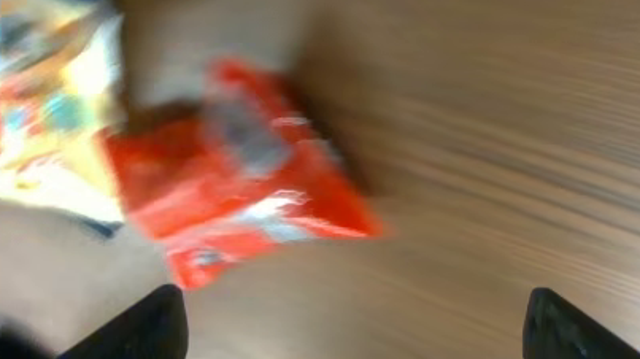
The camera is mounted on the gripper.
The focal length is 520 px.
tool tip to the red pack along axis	12.9 centimeters
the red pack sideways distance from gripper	left by 5.4 centimeters
